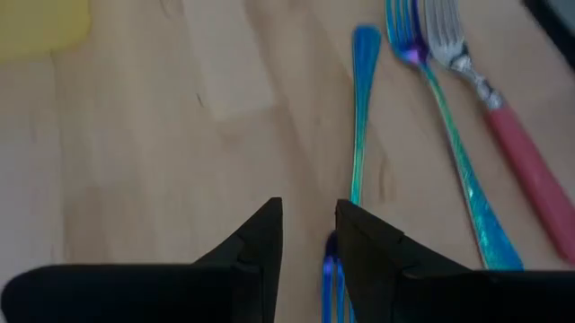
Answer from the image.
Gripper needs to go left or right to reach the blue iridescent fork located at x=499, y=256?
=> For the blue iridescent fork located at x=499, y=256, it's right.
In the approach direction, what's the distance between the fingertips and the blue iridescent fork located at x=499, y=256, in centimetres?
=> Still 3.5 centimetres.
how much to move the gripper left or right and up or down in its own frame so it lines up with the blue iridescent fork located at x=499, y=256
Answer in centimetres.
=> The sideways and vertical offset from the gripper's axis to the blue iridescent fork located at x=499, y=256 is 10.6 centimetres to the right and 4.6 centimetres down.
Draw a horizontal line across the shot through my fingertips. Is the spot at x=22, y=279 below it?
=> Yes.
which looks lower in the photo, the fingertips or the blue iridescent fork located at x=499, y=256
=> The blue iridescent fork located at x=499, y=256 is lower in the photo.
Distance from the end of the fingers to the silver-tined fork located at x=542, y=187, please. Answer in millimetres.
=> 150 millimetres away.
